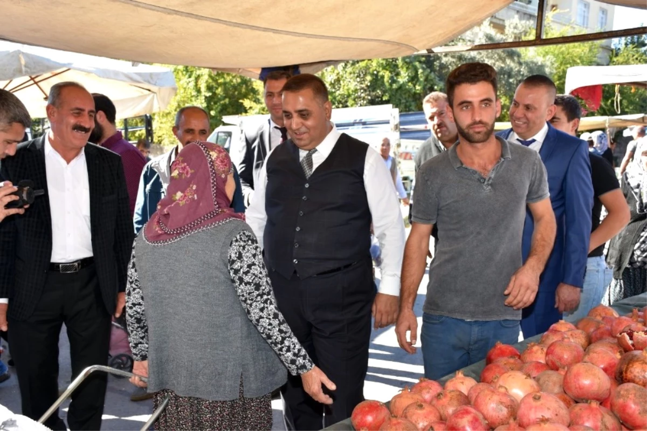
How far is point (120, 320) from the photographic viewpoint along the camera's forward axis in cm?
511

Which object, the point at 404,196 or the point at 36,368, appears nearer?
the point at 36,368

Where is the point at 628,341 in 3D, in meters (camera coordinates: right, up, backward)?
(1.01, -0.42, -2.12)

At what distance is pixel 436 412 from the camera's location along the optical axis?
1819 millimetres

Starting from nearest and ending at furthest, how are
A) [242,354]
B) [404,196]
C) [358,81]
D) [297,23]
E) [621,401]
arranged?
[621,401]
[242,354]
[297,23]
[404,196]
[358,81]

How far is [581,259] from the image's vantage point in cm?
326

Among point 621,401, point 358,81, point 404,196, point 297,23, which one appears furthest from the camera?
point 358,81

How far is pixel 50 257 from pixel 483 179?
7.29ft

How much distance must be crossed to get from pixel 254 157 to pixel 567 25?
31.5 m

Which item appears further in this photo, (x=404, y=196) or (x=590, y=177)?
(x=404, y=196)

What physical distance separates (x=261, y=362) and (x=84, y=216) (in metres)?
1.49

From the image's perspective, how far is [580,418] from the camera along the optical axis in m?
1.70

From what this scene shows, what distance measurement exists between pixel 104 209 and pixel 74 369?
0.90 metres

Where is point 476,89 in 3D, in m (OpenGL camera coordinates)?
(0.67, 0.55, -2.77)

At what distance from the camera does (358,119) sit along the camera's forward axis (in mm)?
17234

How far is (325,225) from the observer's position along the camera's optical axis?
316cm

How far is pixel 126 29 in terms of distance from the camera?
9.71 feet

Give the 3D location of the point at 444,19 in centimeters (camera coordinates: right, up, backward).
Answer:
(62, 101, -328)

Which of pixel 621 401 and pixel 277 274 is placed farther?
pixel 277 274

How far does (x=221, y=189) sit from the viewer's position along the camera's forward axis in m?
2.48

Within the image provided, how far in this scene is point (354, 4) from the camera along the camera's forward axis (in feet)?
9.35

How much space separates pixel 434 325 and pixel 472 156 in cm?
79

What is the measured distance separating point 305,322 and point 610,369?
1.56 m
